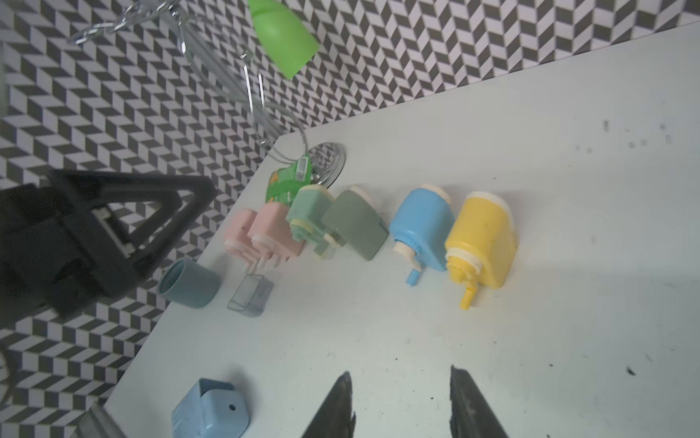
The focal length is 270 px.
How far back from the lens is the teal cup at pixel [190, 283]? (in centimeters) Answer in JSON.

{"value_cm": 51.9}

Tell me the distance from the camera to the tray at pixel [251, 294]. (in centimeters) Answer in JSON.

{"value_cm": 46.2}

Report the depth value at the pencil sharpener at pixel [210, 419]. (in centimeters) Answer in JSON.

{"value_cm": 31.7}

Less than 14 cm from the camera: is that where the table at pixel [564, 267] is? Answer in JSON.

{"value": false}

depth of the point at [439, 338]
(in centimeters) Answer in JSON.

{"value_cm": 27.7}

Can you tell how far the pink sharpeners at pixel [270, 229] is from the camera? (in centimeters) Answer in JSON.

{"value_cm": 47.2}

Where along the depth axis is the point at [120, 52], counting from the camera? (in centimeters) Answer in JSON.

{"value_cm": 64.7}

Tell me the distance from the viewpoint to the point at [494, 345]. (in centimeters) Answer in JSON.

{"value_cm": 24.8}

